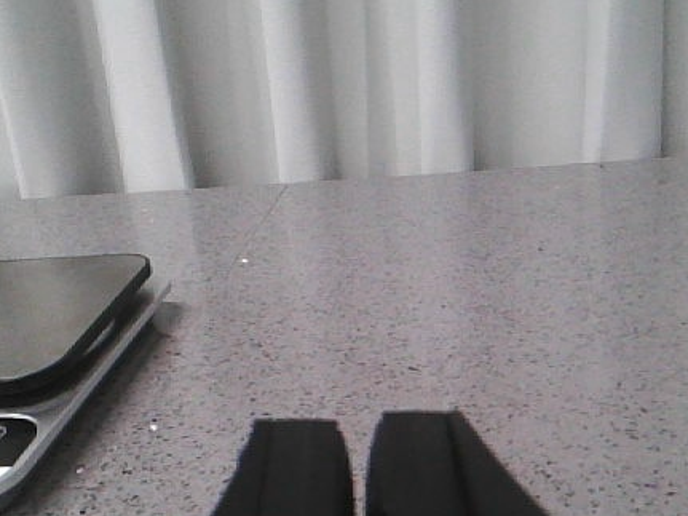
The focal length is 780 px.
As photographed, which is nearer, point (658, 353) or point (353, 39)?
point (658, 353)

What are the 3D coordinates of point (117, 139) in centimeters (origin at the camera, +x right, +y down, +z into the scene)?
(-21.2, -11.1, 73.8)

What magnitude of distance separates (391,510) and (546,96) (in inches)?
25.59

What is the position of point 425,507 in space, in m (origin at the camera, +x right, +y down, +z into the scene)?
(0.009, 0.028, 0.087)

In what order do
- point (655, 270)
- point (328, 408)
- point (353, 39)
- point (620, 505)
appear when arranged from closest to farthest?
point (620, 505) → point (328, 408) → point (655, 270) → point (353, 39)

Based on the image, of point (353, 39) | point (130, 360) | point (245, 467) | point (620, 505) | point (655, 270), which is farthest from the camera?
point (353, 39)

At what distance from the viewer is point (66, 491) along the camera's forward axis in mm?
301

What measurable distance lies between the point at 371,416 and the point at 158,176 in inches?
18.38

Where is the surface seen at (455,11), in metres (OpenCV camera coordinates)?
(0.093, -0.205, 0.660)

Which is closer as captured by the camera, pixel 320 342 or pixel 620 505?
pixel 620 505

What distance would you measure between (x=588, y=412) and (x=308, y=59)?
45.8cm

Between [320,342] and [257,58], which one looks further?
[257,58]

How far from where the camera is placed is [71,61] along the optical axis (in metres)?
0.736

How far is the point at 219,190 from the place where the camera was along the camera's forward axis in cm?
72.1

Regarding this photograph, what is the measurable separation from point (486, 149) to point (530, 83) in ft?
0.222

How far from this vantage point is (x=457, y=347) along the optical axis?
0.384 metres

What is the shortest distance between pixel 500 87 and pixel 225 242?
289 millimetres

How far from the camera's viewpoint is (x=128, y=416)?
350mm

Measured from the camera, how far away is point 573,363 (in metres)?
0.360

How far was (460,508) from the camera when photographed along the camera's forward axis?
3.41 inches

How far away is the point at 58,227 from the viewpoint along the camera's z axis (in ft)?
2.141

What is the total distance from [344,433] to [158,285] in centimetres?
18.3

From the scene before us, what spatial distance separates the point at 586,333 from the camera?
1.269 feet
